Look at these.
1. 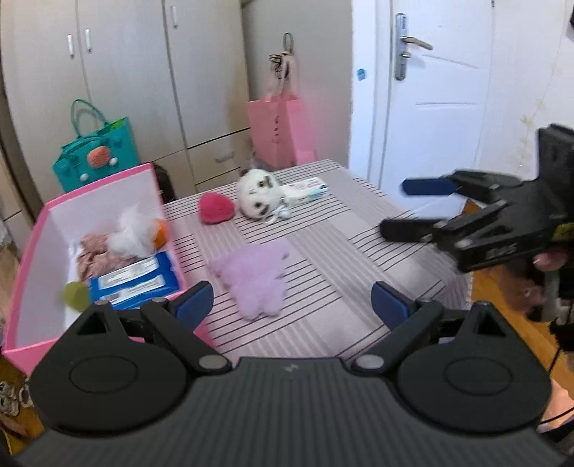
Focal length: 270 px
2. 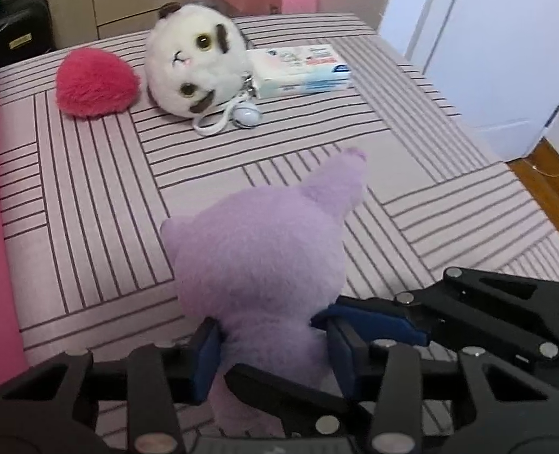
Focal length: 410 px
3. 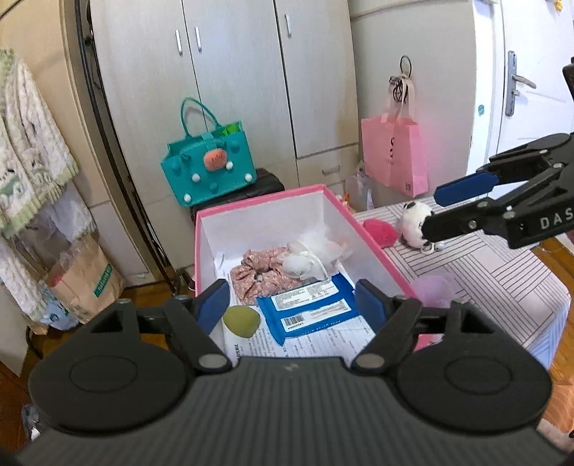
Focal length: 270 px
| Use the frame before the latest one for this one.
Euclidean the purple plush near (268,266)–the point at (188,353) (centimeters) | 4.4 |
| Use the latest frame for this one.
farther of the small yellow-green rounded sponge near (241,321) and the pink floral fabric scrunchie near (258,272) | pink floral fabric scrunchie |
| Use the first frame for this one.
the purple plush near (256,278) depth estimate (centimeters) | 29.4 |
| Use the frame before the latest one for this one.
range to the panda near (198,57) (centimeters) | 22.9 |
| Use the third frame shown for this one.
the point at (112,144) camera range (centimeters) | 87.2 |
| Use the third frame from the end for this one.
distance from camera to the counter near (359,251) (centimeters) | 36.7 |
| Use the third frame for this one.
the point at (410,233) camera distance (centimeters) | 41.0 |
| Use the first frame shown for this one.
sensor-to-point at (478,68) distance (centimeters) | 85.0 |
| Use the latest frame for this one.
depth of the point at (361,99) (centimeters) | 115.7 |
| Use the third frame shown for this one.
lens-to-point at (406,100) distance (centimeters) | 82.4 |
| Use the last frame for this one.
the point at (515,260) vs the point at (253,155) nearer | point at (515,260) |
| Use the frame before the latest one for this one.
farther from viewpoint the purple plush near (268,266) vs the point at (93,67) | point at (93,67) |
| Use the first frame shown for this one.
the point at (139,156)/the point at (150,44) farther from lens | point at (139,156) |
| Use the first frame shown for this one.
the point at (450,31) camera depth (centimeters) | 67.7 |
